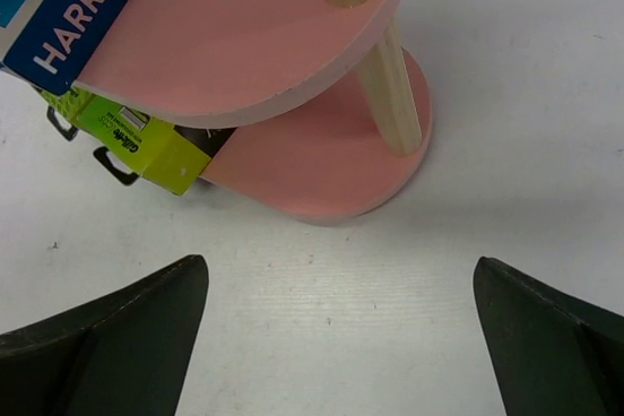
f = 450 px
Q1. Horizontal alignment with the bottom board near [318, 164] requires moving which way, left or right?
A1. left

Q2. What is the depth gap between the gripper fingertips and the bottom board, along the approach direction only?
A2. roughly 17.6 cm

